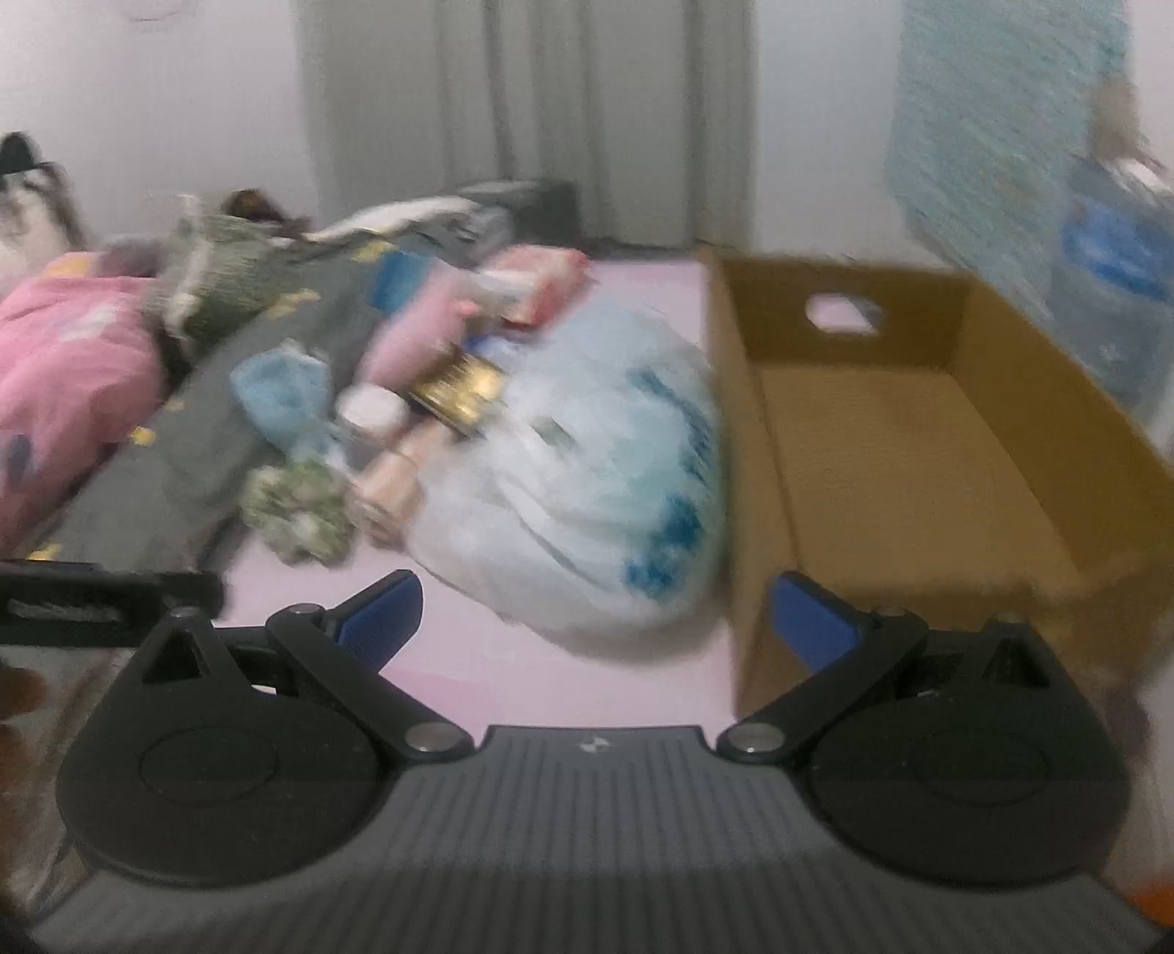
For my lab report, what is the width of the white plastic bag? In mm, please. Just the number.
194

Find the real distance, not the image one, between the brown cardboard box at (935, 465) and the white plastic bag at (585, 514). In mm, please. Just the number.
300

Work out which of the white plastic bag and the brown cardboard box is closer to the camera.
white plastic bag

